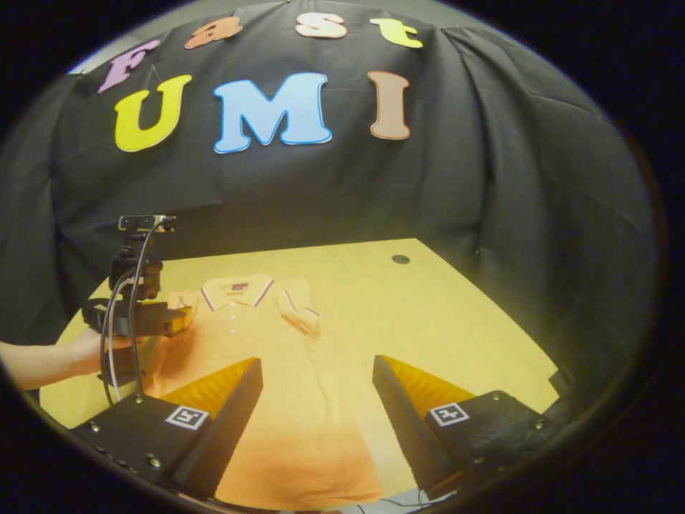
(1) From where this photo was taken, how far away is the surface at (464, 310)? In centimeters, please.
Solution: 41.4 centimeters.
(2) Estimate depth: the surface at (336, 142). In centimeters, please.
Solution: About 59.7 centimeters from the camera.
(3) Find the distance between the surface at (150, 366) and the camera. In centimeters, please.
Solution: Roughly 23.2 centimeters.
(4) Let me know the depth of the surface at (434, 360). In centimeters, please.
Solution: 31.1 centimeters or so.
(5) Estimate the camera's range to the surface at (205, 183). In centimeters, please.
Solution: Roughly 55.8 centimeters.
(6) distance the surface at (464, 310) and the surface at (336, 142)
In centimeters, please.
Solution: Around 59.7 centimeters.
